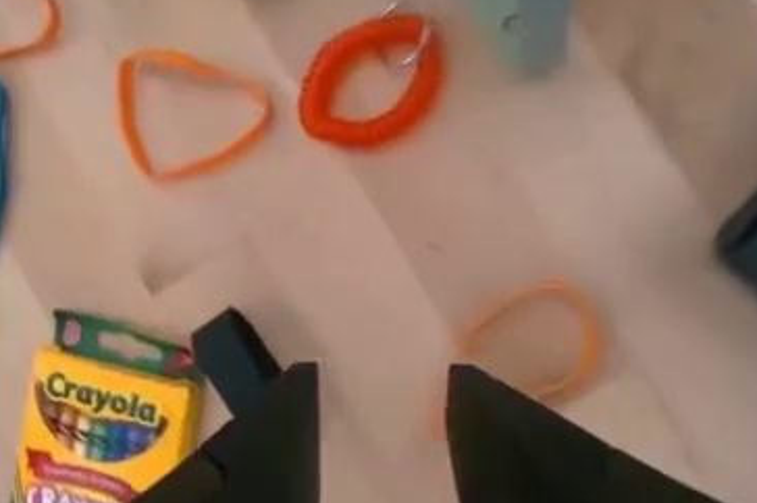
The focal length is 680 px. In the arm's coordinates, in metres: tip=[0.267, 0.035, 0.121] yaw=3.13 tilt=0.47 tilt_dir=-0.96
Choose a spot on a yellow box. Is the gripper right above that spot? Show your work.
Yellow box: at (111, 416)
Going straight down, the gripper lands at: (466, 337)
Gap right in the image ≈ -0.133 m
Gap up in the image ≈ -0.034 m
Image right, in the arm's axes = (cos(yaw), sin(yaw)) = (cos(3.13), sin(3.13)) = (-1.000, 0.012)
Image up, in the arm's axes = (-sin(yaw), cos(yaw)) = (-0.012, -1.000)
Move = gap right × image right + gap up × image up = -0.133 × (-1.000, 0.012) + (-0.034) × (-0.012, -1.000) = (0.133, 0.032) m
Target = tip + move = (0.267, 0.035) + (0.133, 0.032) = (0.400, 0.067) m
Length of the move = √(0.133² + 0.032²) = 0.137 m
Lined up (within 0.02 m)? 0.137 ≥ 0.02, so no
